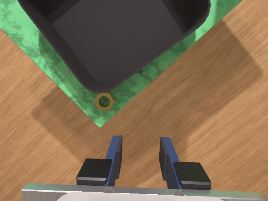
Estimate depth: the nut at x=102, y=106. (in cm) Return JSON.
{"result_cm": 45.1}
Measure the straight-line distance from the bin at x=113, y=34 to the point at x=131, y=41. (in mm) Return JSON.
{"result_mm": 41}
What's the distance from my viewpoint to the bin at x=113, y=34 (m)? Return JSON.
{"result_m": 0.430}
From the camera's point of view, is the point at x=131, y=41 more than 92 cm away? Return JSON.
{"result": false}
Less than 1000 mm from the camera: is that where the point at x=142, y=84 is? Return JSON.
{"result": true}
